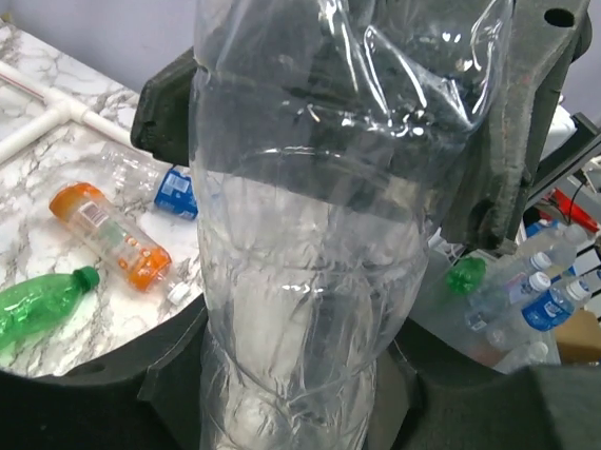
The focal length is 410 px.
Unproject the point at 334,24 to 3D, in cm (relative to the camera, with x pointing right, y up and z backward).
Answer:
(0.5, 2.8, -5.8)

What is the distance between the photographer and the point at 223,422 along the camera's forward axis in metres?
0.10

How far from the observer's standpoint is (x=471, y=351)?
796mm

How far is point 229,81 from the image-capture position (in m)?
0.06

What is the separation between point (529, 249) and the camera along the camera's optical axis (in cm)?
82.0

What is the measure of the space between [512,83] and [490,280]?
87.1 cm

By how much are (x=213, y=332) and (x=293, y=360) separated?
22 millimetres

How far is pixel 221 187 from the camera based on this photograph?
7.8cm

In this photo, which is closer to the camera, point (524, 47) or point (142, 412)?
point (142, 412)

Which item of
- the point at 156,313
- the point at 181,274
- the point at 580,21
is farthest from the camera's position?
the point at 181,274

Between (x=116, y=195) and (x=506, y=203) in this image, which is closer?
(x=506, y=203)

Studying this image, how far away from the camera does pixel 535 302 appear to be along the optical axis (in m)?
0.75

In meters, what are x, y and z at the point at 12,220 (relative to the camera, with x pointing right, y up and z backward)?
(-0.391, 0.005, -0.568)

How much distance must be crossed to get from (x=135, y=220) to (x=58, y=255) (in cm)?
12.2

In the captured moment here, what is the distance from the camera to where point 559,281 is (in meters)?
0.76

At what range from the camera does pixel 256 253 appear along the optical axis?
7.9 centimetres

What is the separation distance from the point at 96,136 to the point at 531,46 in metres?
0.75

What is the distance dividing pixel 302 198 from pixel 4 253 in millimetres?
601

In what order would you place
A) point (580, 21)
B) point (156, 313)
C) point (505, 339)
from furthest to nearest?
point (505, 339) > point (156, 313) > point (580, 21)

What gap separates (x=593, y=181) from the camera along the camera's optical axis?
24.42 inches

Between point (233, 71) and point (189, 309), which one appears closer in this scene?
point (233, 71)

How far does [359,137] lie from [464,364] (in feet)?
0.15

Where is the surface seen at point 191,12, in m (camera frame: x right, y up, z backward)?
(-0.193, 0.377, -0.744)
